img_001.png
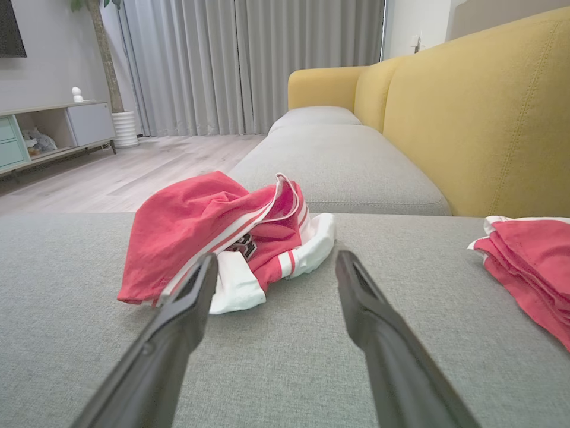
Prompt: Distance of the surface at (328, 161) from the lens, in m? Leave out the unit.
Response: 0.79

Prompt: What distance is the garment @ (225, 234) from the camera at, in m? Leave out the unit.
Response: 0.25

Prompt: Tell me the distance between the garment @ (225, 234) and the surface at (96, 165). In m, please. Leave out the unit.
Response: 2.78

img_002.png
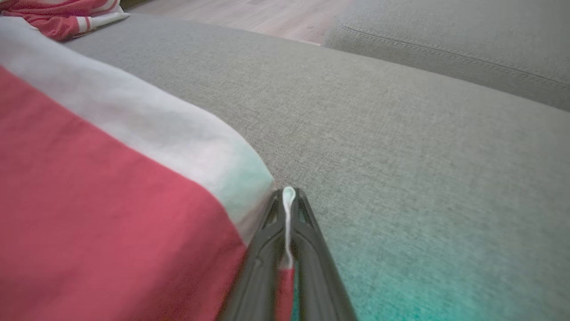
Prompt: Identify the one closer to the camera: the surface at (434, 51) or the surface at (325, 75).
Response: surface at (325, 75)

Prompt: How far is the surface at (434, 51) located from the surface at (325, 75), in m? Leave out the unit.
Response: 0.23

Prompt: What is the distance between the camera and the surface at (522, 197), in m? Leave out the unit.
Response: 0.10

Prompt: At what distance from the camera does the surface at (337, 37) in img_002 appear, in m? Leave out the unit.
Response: 0.36

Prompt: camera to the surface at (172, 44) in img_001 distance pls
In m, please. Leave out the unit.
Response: 3.47

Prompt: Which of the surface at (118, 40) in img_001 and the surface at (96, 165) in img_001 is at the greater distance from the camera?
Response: surface at (118, 40) in img_001

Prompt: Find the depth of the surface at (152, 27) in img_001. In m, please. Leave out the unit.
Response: 3.42

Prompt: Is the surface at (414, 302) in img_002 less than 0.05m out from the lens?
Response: no

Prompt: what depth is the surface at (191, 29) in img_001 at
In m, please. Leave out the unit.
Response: 3.39

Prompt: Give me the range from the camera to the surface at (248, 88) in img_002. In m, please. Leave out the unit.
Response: 0.17

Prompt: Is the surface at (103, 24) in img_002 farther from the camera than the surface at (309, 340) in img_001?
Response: yes

